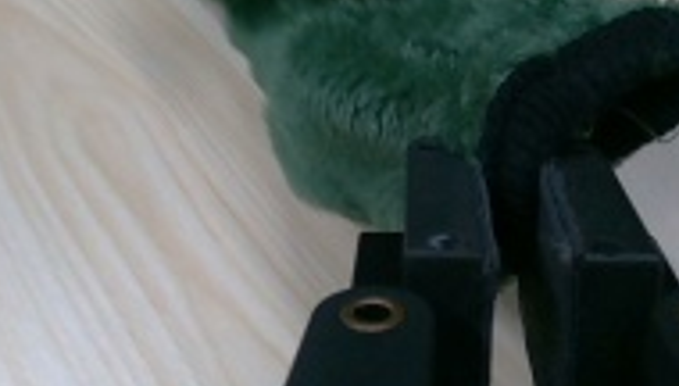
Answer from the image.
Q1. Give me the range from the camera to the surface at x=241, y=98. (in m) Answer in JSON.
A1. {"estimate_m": 0.189}

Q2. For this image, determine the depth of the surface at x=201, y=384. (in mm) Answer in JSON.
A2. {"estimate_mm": 158}

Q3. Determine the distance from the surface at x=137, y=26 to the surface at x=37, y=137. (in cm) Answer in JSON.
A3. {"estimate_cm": 3.8}

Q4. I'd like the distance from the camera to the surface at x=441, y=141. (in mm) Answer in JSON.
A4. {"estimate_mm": 104}

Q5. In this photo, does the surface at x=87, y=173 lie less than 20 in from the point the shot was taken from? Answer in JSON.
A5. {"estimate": true}

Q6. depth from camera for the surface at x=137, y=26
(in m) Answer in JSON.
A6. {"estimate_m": 0.206}

